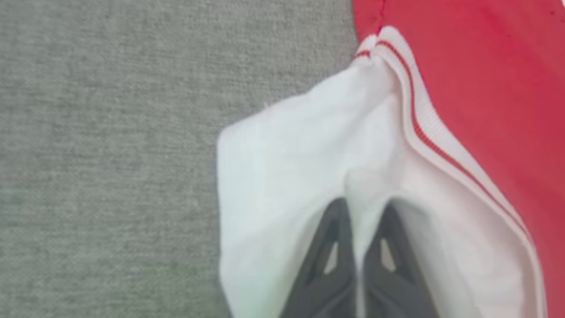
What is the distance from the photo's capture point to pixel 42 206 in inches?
4.97

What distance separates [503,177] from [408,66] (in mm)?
51

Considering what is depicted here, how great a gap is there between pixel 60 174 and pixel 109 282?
30 millimetres

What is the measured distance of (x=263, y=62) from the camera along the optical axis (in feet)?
0.500

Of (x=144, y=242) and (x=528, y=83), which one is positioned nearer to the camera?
(x=144, y=242)

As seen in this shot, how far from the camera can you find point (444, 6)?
0.176 meters

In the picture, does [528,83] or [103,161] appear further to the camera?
[528,83]

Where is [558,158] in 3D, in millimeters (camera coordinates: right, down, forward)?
(101, -1, 156)

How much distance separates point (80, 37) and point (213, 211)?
0.062 m

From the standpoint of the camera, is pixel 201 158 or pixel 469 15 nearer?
pixel 201 158

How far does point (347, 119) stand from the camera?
0.146 meters

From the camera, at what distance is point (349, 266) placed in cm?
7.8

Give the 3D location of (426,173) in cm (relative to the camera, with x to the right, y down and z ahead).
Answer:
(4.6, 0.4, 14.6)

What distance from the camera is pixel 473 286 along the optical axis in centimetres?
13.3

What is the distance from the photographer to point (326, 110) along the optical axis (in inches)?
5.78

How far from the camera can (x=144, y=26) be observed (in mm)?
150

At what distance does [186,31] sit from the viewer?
0.152 meters

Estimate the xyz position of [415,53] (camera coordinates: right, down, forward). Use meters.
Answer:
(0.048, -0.038, 0.164)

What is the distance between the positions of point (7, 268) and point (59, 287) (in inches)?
0.48

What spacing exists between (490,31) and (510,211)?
75 millimetres

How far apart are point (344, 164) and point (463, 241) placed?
45mm

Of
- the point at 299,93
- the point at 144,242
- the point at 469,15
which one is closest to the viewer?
the point at 144,242

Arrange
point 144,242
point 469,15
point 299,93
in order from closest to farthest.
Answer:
point 144,242 < point 299,93 < point 469,15
